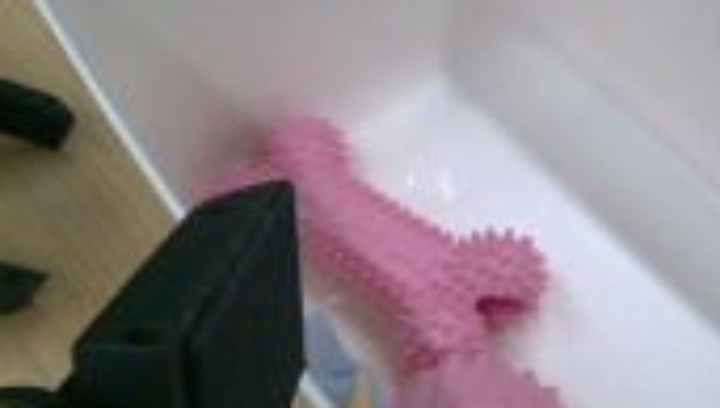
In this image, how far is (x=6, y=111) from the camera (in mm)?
361

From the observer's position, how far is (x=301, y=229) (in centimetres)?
30.5

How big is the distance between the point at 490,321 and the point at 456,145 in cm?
7.8

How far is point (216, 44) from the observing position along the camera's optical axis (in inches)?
11.95

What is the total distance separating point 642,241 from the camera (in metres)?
0.310

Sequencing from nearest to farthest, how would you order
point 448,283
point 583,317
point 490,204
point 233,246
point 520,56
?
point 233,246 → point 448,283 → point 583,317 → point 490,204 → point 520,56

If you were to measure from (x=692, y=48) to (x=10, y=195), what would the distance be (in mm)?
259

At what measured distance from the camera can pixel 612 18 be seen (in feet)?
1.070

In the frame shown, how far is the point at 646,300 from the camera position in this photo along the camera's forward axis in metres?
0.299

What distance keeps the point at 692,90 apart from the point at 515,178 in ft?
0.232

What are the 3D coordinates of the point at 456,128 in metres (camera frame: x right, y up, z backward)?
(0.038, 0.029, -0.351)

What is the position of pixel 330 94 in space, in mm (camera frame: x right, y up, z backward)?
(-10, 41, -346)

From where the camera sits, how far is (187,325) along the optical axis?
7.5 cm

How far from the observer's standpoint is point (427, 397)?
0.262 meters

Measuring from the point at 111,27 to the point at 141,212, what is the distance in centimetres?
10.1

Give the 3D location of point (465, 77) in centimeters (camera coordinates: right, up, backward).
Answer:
(4.3, 5.0, -36.1)

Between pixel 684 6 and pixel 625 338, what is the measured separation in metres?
0.112

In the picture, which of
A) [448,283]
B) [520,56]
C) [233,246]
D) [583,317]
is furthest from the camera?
[520,56]

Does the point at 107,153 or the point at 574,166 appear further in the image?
the point at 107,153

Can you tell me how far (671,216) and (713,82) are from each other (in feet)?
0.162

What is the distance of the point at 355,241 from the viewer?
289mm

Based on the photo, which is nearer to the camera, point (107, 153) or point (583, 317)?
point (583, 317)
